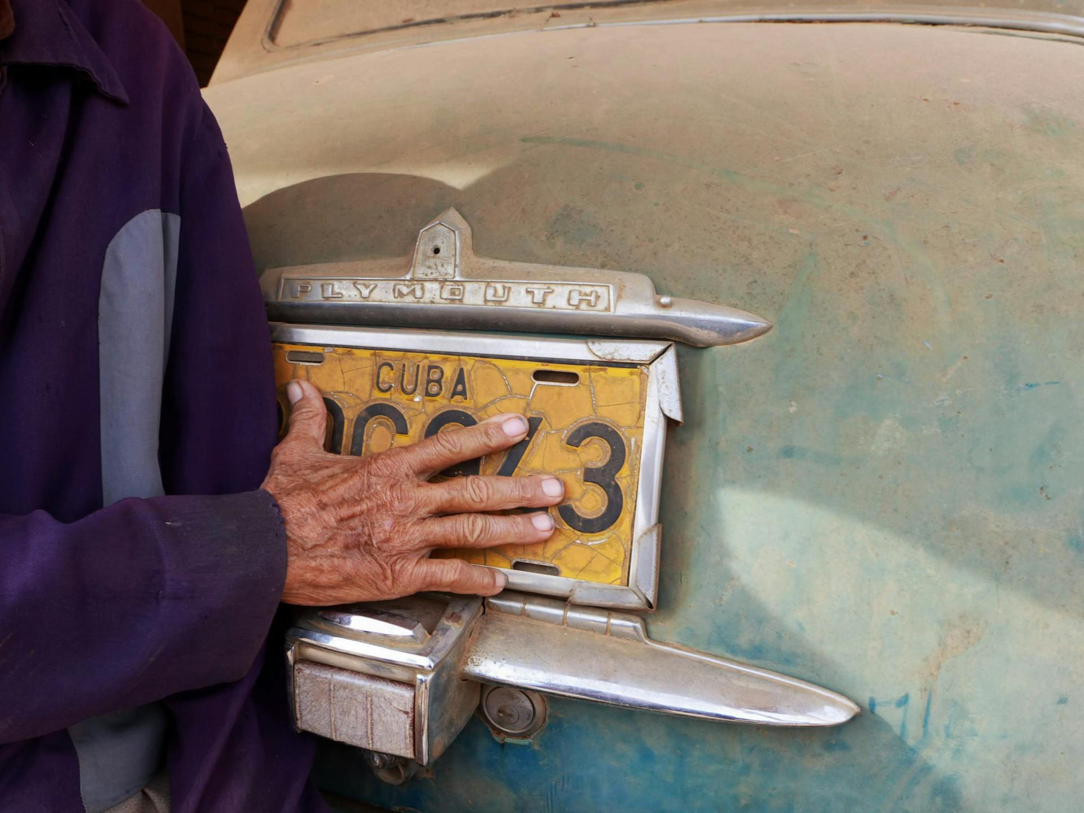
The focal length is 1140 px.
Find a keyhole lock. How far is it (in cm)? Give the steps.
Location: (513, 711)
Opposite edges: (480, 703), (544, 720)
Span in pixels = √((544 - 480)² + (720 - 703)²) = 66 px
True span ≈ 4.5 cm
Distance from the camera = focal length · true span / span in pixels = 1140 · 4.5 / 66 = 77.7 cm
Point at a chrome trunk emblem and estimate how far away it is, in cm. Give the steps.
Location: (495, 296)
Opposite edges: (261, 279), (769, 322)
Span in pixels = √((769 - 261)² + (322 - 279)²) = 510 px
True span ≈ 35.3 cm
Distance from the camera = focal length · true span / span in pixels = 1140 · 35.3 / 510 = 78.9 cm
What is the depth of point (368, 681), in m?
0.74
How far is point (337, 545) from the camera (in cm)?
76.0
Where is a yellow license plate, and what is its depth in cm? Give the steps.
Location: (483, 389)
Opposite edges: (278, 344), (636, 490)
Span in pixels = √((636 - 278)² + (490 - 344)²) = 387 px
True span ≈ 25.7 cm
Distance from the camera = focal length · true span / span in pixels = 1140 · 25.7 / 387 = 75.7 cm
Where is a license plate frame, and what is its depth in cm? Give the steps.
Location: (541, 352)
Opposite edges: (274, 323), (658, 502)
Span in pixels = √((658 - 274)² + (502 - 323)²) = 424 px
True span ≈ 27.7 cm
Distance from the camera = focal length · true span / span in pixels = 1140 · 27.7 / 424 = 74.5 cm
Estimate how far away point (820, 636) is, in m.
0.71
